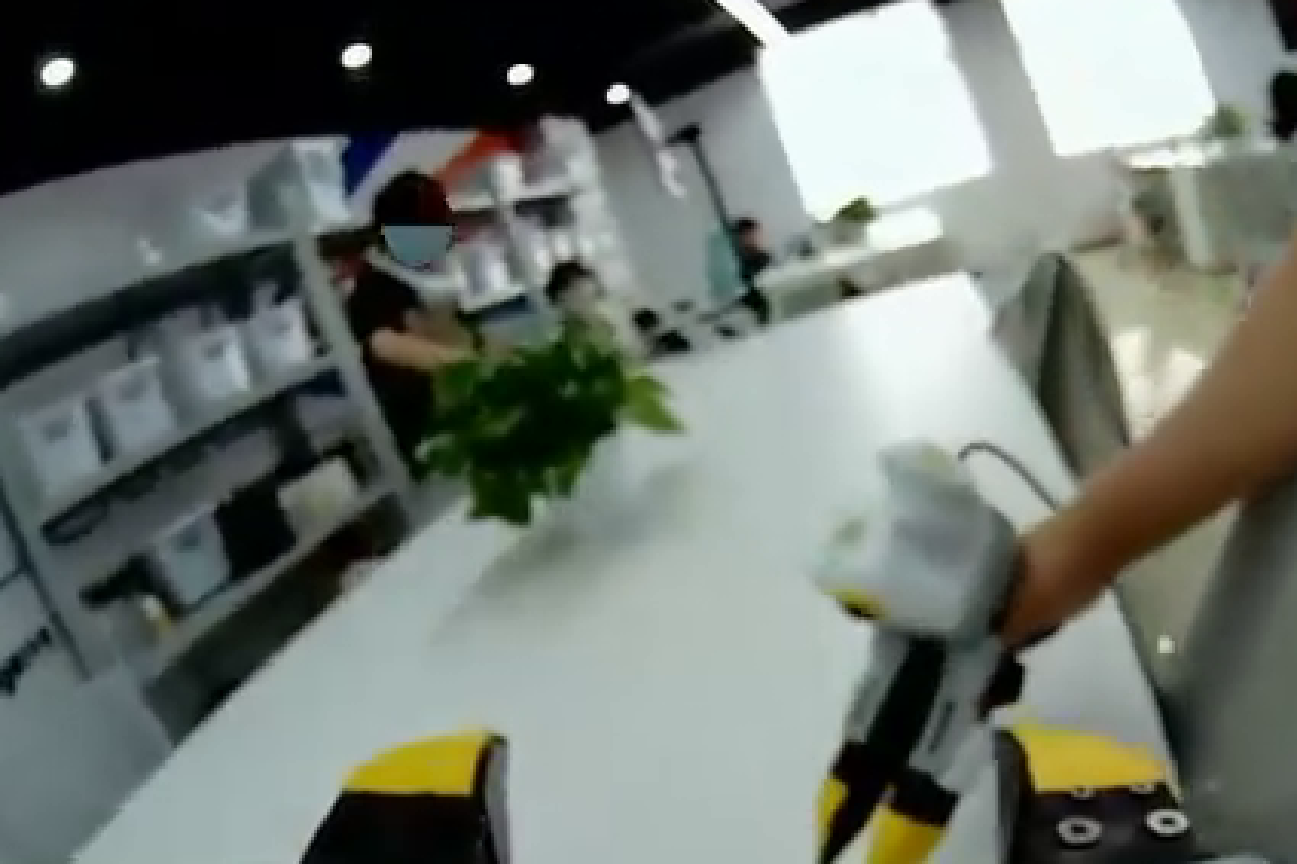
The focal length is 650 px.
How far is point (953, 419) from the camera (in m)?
0.82
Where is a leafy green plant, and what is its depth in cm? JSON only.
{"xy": [526, 410], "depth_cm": 77.4}
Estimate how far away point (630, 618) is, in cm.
64.9
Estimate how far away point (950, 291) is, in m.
1.56
